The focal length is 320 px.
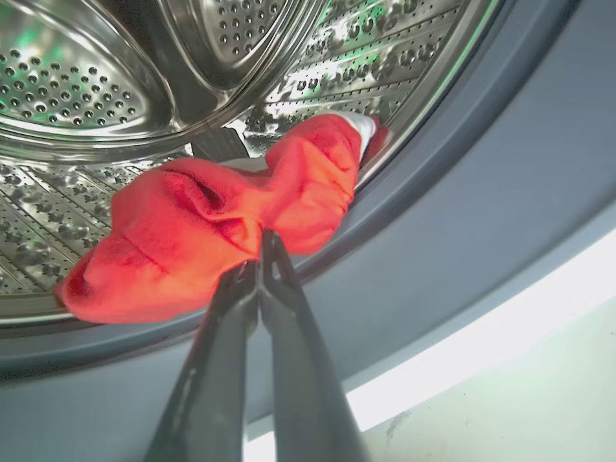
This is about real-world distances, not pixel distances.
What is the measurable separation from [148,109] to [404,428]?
0.530 meters

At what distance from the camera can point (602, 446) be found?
0.416m

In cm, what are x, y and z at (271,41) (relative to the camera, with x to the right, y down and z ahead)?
(-4.6, -23.9, 39.1)

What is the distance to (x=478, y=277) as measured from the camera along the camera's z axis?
0.470ft

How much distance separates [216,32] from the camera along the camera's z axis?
1.198ft

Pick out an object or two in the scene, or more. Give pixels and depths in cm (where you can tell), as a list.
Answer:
- drum (16, 94)
- grey door seal (469, 190): 15.2 cm
- red garment (191, 237)

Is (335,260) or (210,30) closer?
(335,260)

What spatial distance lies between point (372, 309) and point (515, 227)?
0.069 metres

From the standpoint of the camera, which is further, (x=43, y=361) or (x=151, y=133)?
(x=151, y=133)

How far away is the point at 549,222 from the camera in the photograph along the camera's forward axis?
0.128 m

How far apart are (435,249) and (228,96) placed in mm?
366

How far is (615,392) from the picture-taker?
44.9 cm

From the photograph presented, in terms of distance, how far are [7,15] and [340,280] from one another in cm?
41.5

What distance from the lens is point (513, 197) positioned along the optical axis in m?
0.139

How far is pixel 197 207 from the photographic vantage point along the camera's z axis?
11.3 cm

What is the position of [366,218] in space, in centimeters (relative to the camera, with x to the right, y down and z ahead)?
(3.2, -0.7, 18.3)

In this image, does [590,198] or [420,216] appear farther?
[420,216]

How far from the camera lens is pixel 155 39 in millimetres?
342
